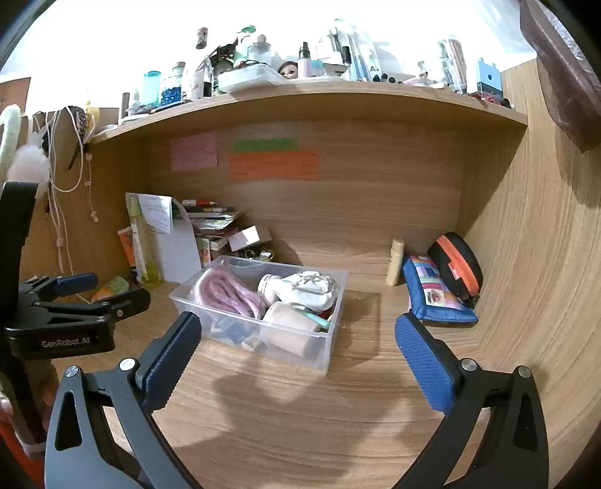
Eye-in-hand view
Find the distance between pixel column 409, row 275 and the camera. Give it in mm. Roughly 406 millimeters.
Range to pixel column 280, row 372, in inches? I'd say 11.2 inches.
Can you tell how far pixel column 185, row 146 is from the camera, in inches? Looks like 19.4 inches.
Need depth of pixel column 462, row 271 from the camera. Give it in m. Approximately 0.311 meters.
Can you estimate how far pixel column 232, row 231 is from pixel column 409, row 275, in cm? Somewhere around 38.4 centimeters.
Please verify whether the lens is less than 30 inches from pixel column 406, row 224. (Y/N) Y
